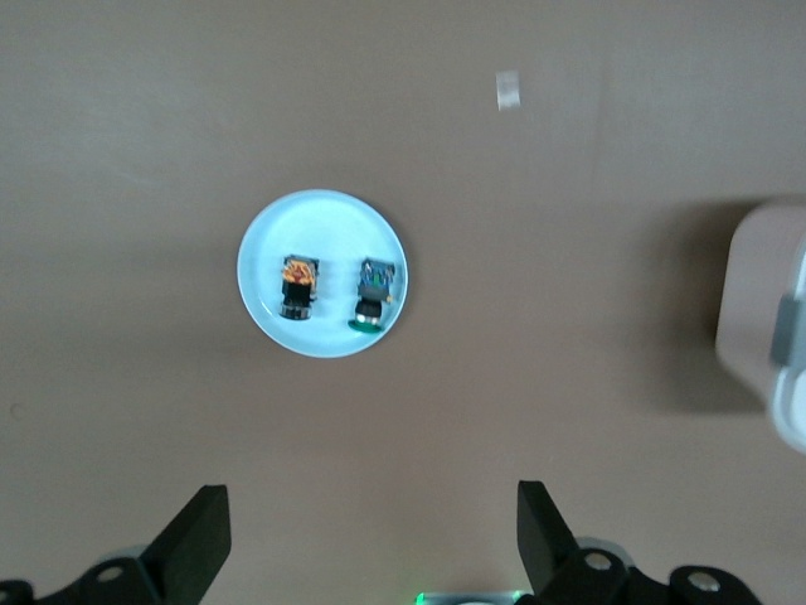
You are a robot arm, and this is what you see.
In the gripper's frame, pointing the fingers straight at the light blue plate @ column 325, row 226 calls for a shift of 7.8 cm to the left and 11.8 cm up.
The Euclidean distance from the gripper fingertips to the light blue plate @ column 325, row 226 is 40.1 cm.
